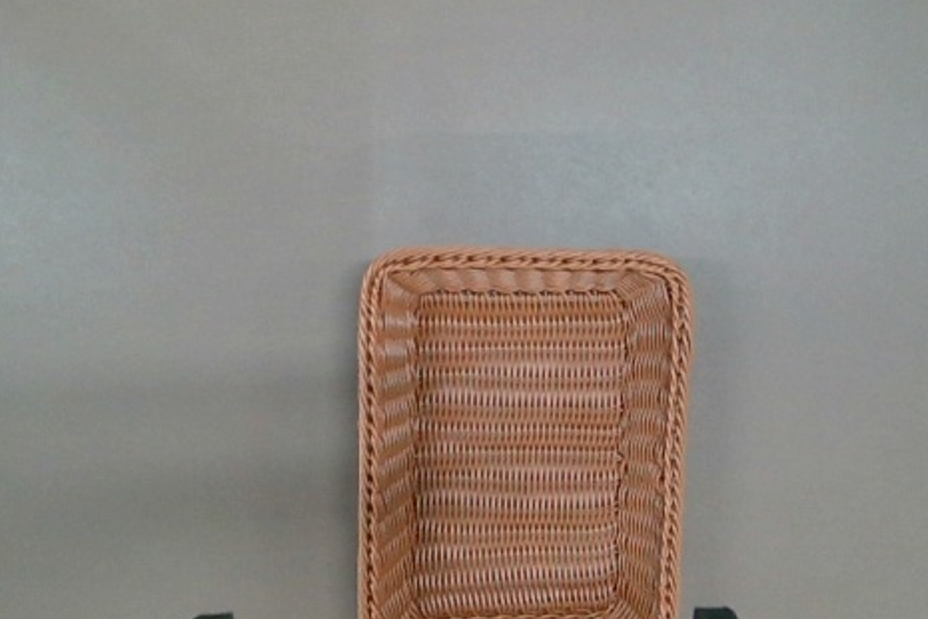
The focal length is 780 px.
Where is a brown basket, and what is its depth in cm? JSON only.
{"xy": [523, 398], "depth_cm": 62.7}
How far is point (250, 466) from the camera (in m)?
0.630
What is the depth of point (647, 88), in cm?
61.0
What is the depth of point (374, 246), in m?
0.615
